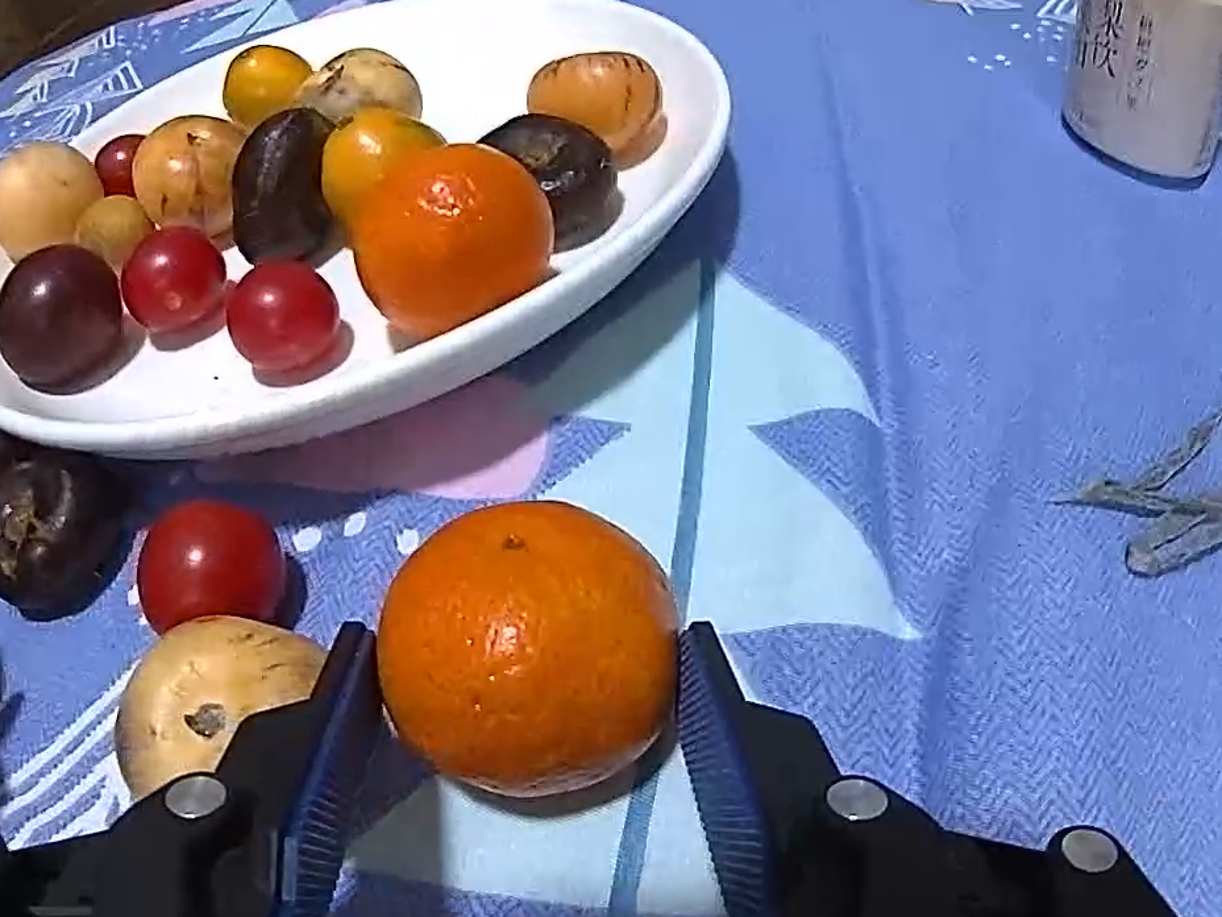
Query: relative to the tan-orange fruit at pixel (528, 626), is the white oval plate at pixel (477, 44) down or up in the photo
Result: Up
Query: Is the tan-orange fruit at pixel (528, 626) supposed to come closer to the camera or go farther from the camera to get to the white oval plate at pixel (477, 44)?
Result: Farther
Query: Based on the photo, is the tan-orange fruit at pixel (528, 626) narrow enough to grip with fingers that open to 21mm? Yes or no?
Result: No
